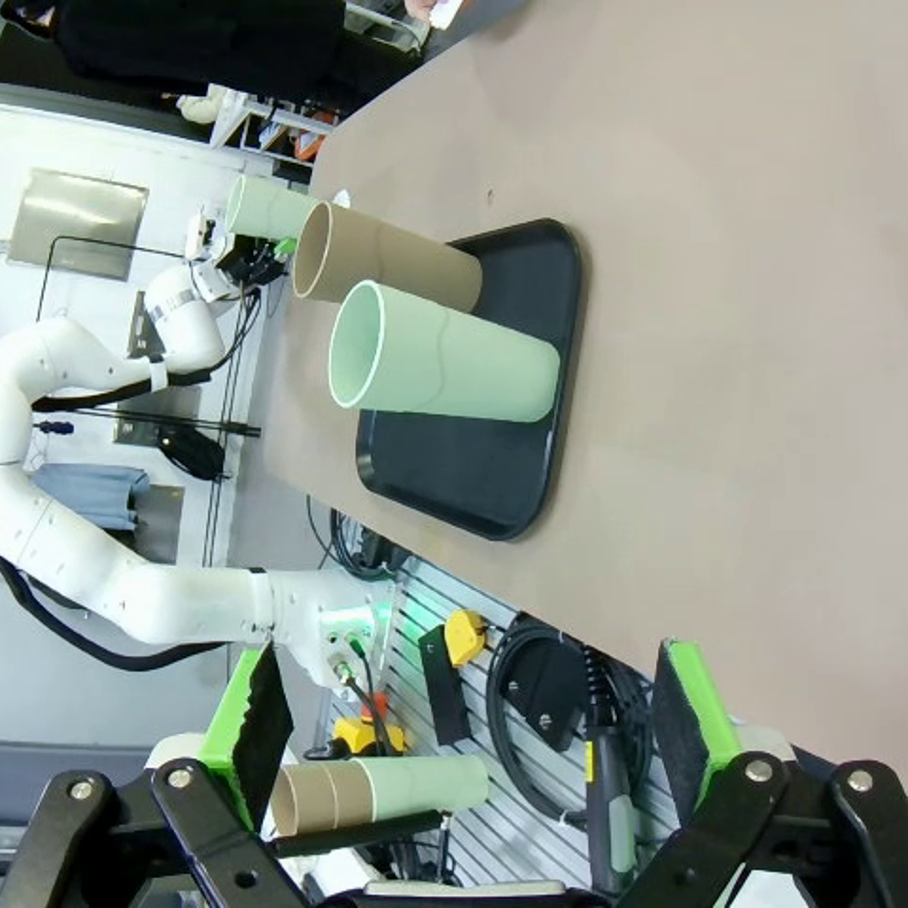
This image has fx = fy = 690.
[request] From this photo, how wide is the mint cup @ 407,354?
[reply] 2.8 in
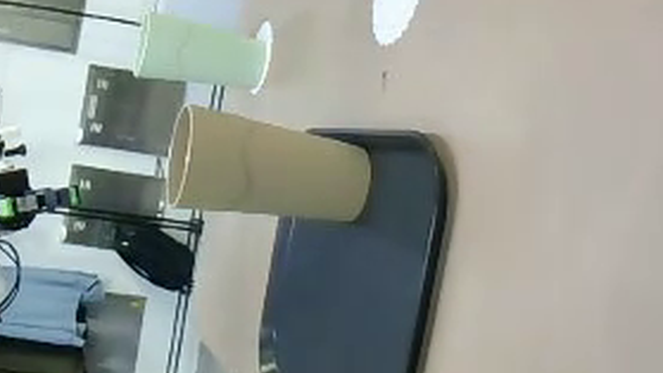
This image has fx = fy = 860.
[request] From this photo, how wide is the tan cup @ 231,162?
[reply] 2.8 in
